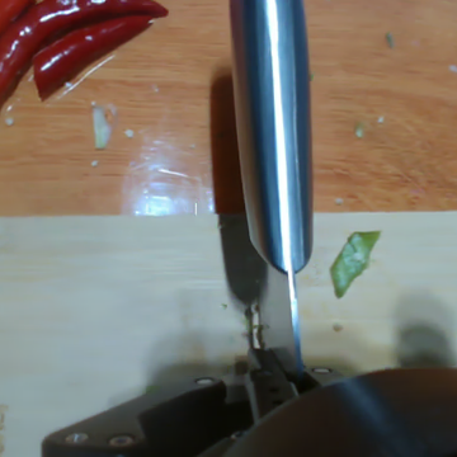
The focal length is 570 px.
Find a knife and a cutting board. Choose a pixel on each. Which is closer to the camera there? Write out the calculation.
Knife: at (269, 31), depth ≈ 16.6 cm
Cutting board: at (97, 302), depth ≈ 27.1 cm
Compare the depths: 16.6 < 27.1
Closer to the camera: knife
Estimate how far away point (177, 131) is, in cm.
30.0
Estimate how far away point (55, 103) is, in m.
0.30
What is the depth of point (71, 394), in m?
0.27
